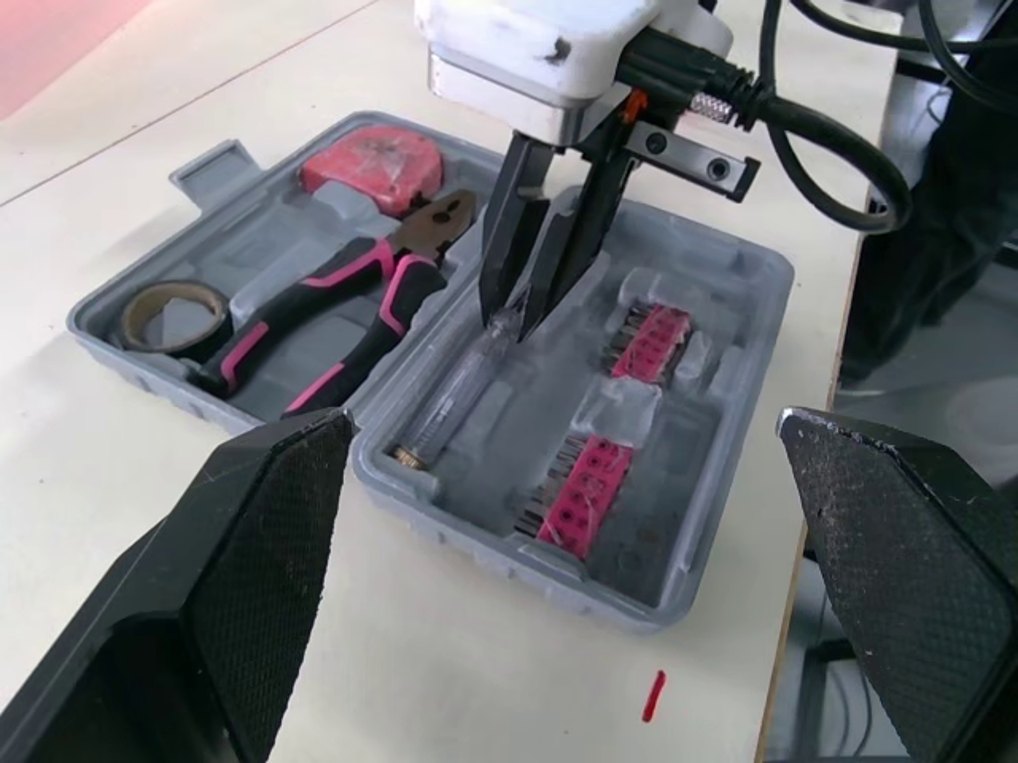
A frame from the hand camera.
Quick one: tapping the pliers near x=404, y=258 to move it nearer the tape roll near x=153, y=298. left or right side, as seen in the image? right
Wedging a spacer between the pliers near x=404, y=258 and the tape roll near x=153, y=298, should it be placed just left or right of the tape roll near x=153, y=298 in the image? right
